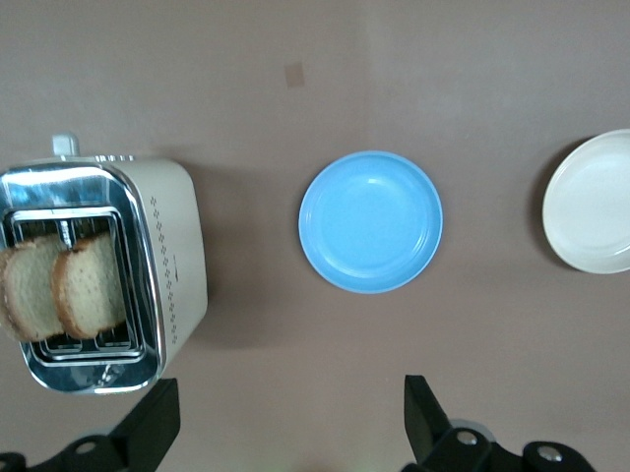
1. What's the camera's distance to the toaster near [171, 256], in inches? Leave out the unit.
16.8
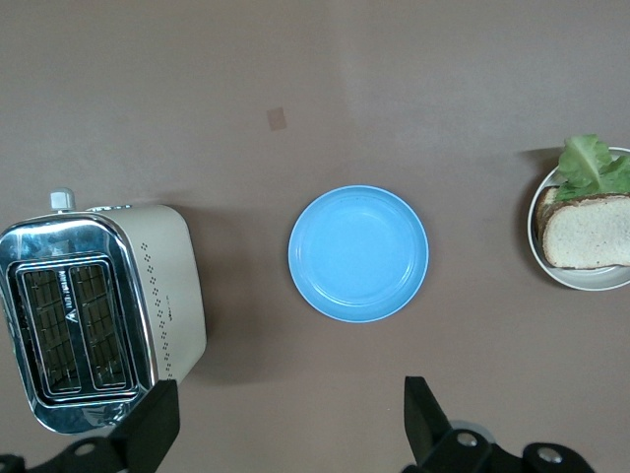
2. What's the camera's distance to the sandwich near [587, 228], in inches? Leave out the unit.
20.5
